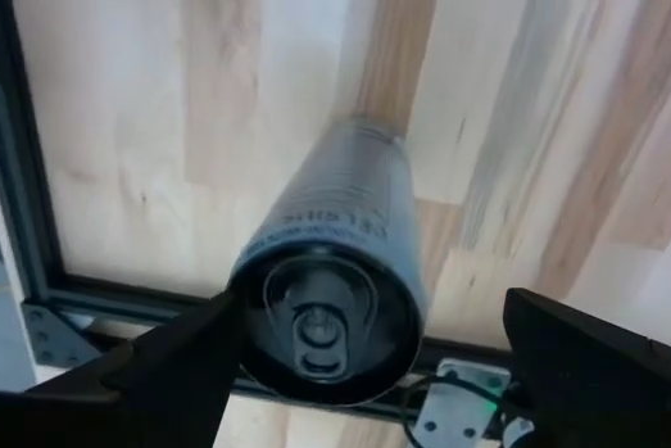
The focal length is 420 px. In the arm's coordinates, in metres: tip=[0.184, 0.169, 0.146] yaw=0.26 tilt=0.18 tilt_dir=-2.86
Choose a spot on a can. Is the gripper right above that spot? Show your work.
Can: at (332, 262)
Going straight down, the gripper lands at: (374, 307)
Error right in the picture ≈ -0.009 m
Error up in the picture ≈ 0.016 m
Picture right, in the arm's axes = (cos(yaw), sin(yaw)) = (cos(0.26), sin(0.26)) = (0.966, 0.257)
Picture up, in the arm's axes = (-sin(yaw), cos(yaw)) = (-0.257, 0.966)
Move = error right × picture right + error up × picture up = -0.009 × (0.966, 0.257) + 0.016 × (-0.257, 0.966) = (-0.013, 0.013) m
New position = tip + move = (0.184, 0.169) + (-0.013, 0.013) = (0.171, 0.182) m
Length of the move = √((-0.013)² + 0.013²) = 0.018 m
Lined up (within 0.02 m)? 0.018 < 0.02, so yes
